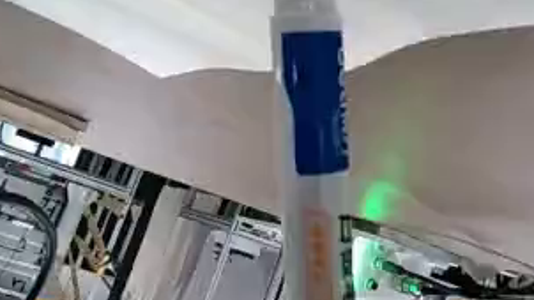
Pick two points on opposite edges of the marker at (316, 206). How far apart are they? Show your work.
Physical size ≈ 1.2 cm
Edge pixels: (282, 208), (342, 205)
Size in pixels = √((342 − 282)² + (208 − 205)²) = 60 px
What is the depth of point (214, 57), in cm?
27.7
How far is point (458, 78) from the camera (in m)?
0.240
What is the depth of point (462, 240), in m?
0.701
